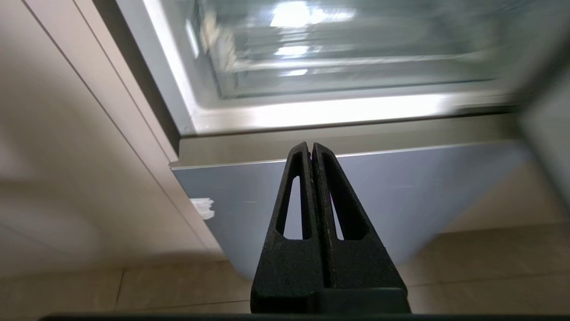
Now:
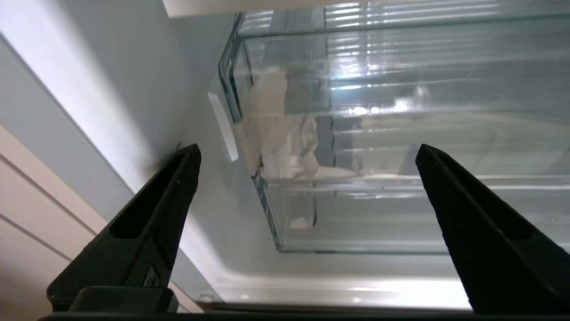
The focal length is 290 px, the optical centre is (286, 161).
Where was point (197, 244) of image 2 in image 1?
[192, 90]
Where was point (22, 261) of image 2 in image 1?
[91, 125]
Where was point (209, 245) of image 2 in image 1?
[197, 93]
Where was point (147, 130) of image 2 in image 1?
[178, 35]
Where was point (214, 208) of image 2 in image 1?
[198, 77]
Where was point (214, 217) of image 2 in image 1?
[198, 81]
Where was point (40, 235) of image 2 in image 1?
[109, 102]
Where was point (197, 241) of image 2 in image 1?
[192, 89]
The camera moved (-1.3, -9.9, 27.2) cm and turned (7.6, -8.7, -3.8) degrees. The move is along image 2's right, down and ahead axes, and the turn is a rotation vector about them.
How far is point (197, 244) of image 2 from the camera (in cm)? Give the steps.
Match in image 1: (192, 90)
Lens distortion: small
Corrected for the turn = (192, 90) rotated by (-7.6, 8.7, 3.8) degrees = (244, 127)
Shift in y = 127 - 244 = -117 px
Pixels from centre = 127 - 161 = -34 px
Depth = (focal length · move down - pixels from centre · move ahead) / shift = (290 · (-9.9) - (-34) · 27.2) / (-117) = (-2871 - (-924.8)) / (-117) = -1946.2 / (-117) = 16.6 cm
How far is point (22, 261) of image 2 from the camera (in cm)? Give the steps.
Match in image 1: (91, 125)
Lens distortion: small
Corrected for the turn = (91, 125) rotated by (-7.6, 8.7, 3.8) degrees = (152, 155)
Shift in x = 152 - 22 = 130 px
Pixels from centre = 152 - 286 = -134 px
Depth = (focal length · move right - pixels from centre · move ahead) / shift = (290 · (-1.3) - (-134) · 27.2) / 130 = (-377 - (-3644.8)) / 130 = 3267.8 / 130 = 25.1 cm
